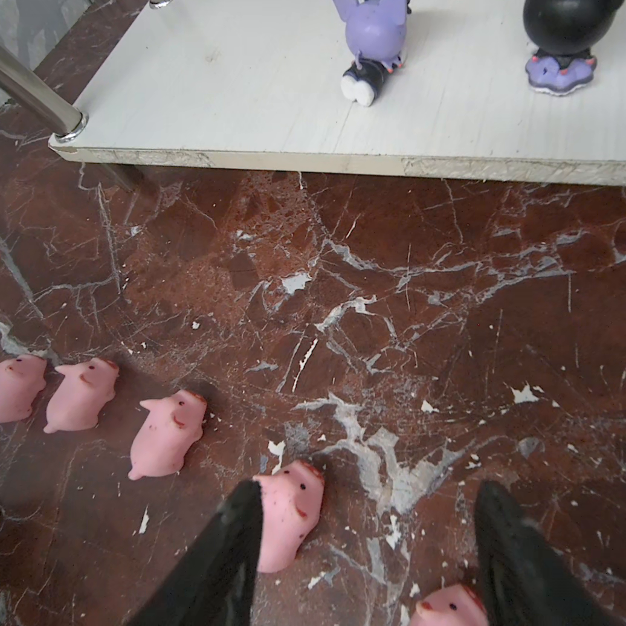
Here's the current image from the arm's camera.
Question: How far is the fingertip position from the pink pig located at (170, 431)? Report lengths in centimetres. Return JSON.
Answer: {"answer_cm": 17.8}

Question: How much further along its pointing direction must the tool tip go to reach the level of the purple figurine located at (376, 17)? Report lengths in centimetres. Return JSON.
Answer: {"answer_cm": 19.6}

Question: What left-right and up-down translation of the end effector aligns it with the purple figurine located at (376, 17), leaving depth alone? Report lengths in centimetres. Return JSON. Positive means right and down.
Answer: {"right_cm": 0.4, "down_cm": -10.2}

